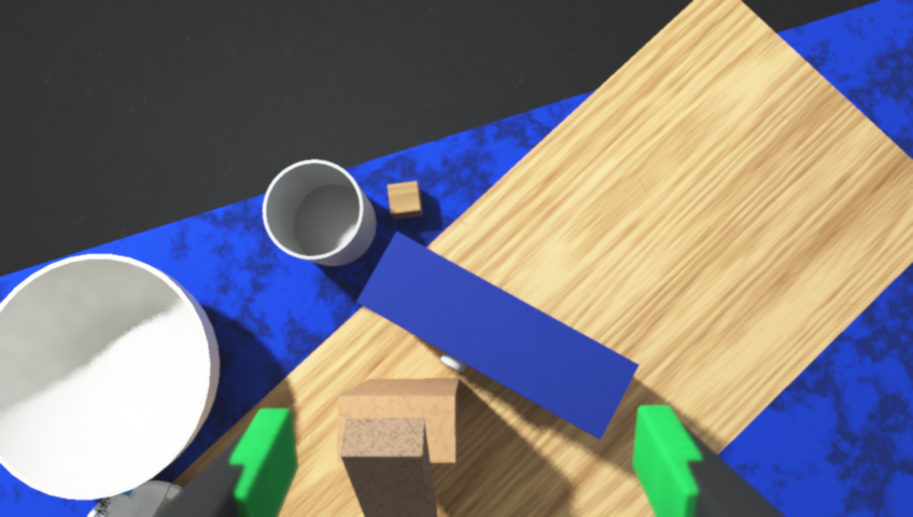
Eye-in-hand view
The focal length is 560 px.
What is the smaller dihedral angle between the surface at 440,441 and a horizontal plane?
Roughly 0 deg
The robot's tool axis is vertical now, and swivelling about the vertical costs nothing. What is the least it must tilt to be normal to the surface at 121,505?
Roughly 28 deg
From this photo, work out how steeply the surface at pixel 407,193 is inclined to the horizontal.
Roughly 0 deg
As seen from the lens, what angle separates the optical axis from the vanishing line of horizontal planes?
Roughly 83 deg
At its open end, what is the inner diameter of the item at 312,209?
Roughly 75 millimetres
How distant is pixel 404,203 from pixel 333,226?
Roughly 72 millimetres
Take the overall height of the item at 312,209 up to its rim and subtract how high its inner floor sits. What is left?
Roughly 66 millimetres
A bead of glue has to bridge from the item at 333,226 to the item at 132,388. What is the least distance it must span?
Roughly 78 millimetres
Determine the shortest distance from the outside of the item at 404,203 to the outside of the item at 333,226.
Roughly 16 millimetres
